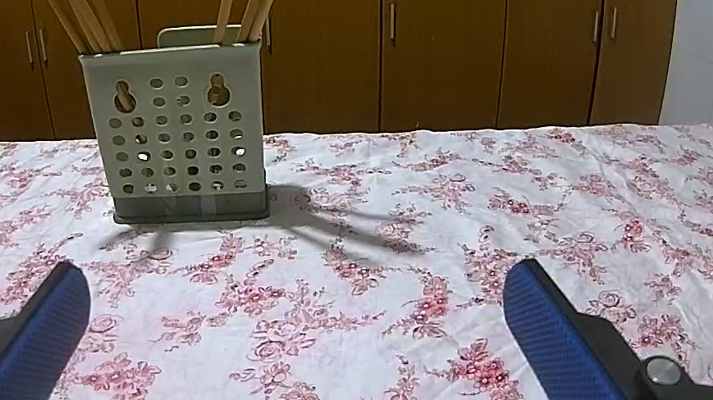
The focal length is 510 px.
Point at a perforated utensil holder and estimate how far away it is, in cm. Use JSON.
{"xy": [175, 113], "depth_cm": 36.5}
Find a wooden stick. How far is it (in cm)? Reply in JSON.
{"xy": [98, 2], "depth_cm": 32.6}
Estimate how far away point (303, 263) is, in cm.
34.9
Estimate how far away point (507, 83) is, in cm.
161.4
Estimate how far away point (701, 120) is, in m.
1.403
